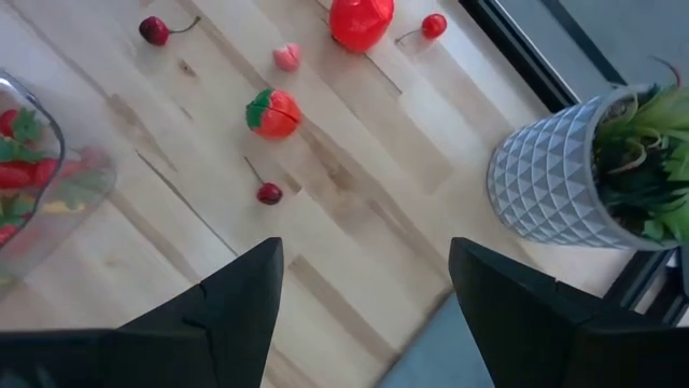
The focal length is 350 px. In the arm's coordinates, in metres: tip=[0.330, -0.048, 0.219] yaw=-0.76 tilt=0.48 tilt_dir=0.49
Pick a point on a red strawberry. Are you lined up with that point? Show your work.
Red strawberry: at (23, 181)
Spot straight below the gripper: (314, 235)
Error right in the image: about -0.228 m
Error up in the image: about 0.043 m
Image right, in the arm's axes = (cos(yaw), sin(yaw)) = (cos(-0.76), sin(-0.76)) = (0.725, -0.689)
Image up, in the arm's axes = (-sin(yaw), cos(yaw)) = (0.689, 0.725)
Move = error right * image right + error up * image up = -0.228 * (0.725, -0.689) + 0.043 * (0.689, 0.725) = (-0.136, 0.188) m
New position = tip + move = (0.330, -0.048) + (-0.136, 0.188) = (0.194, 0.140) m
Length of the move = sqrt((-0.136)^2 + 0.188^2) = 0.232 m
Lined up (within 0.02 m)? 0.232 >= 0.02, so no
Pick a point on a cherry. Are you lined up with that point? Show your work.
Cherry: at (154, 30)
Spot straight below the gripper: (314, 235)
Error right in the image: about -0.144 m
Error up in the image: about 0.179 m
Image right, in the arm's axes = (cos(yaw), sin(yaw)) = (cos(-0.76), sin(-0.76)) = (0.725, -0.689)
Image up, in the arm's axes = (-sin(yaw), cos(yaw)) = (0.689, 0.725)
Move = error right * image right + error up * image up = -0.144 * (0.725, -0.689) + 0.179 * (0.689, 0.725) = (0.019, 0.229) m
New position = tip + move = (0.330, -0.048) + (0.019, 0.229) = (0.349, 0.181) m
Length of the move = sqrt(0.019^2 + 0.229^2) = 0.230 m
Lined up (within 0.02 m)? 0.230 >= 0.02, so no
